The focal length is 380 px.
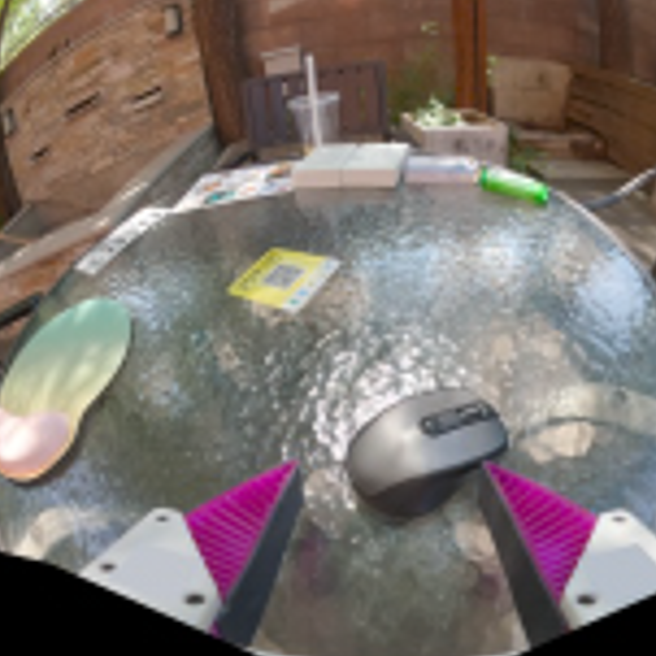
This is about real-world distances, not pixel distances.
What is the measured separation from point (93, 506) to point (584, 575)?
29.0 centimetres

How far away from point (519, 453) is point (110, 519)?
27.5cm

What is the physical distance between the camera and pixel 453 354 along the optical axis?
10.41 inches

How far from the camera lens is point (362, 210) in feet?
1.470

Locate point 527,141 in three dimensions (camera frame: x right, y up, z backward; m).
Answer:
(1.527, 1.508, -2.449)

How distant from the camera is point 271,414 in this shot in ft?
0.834

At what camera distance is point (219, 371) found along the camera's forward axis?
292mm

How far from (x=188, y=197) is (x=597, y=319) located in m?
0.618

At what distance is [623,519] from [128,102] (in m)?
3.777

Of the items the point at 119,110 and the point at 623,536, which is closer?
the point at 623,536

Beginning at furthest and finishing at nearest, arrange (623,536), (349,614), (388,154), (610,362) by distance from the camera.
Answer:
(388,154), (610,362), (349,614), (623,536)

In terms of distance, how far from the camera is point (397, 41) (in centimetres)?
256.2

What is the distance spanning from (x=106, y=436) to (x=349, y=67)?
4.015 ft

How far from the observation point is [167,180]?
6.646ft

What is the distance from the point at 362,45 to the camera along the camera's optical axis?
260.0cm

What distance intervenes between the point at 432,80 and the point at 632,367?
11.497 feet

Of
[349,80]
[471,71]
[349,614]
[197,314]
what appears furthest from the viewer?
[471,71]

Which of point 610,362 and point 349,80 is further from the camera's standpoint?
point 349,80

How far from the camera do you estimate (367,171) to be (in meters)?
0.488

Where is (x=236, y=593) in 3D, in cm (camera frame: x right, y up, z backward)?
(-2.5, -6.3, -7.3)

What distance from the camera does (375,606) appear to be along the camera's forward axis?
0.152m

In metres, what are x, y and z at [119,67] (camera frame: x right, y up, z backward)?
(-1.973, 2.244, -2.300)
